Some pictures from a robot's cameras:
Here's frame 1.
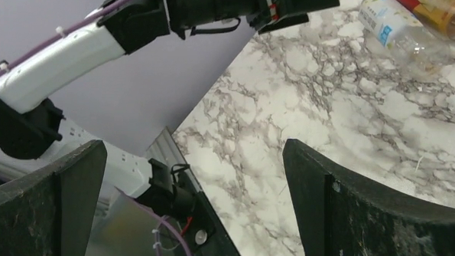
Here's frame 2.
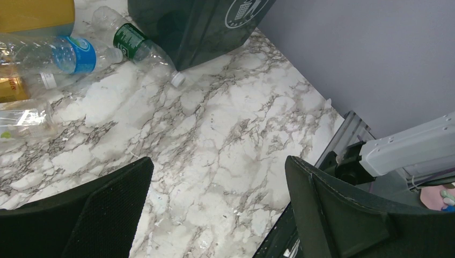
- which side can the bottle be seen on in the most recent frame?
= left
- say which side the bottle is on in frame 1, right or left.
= right
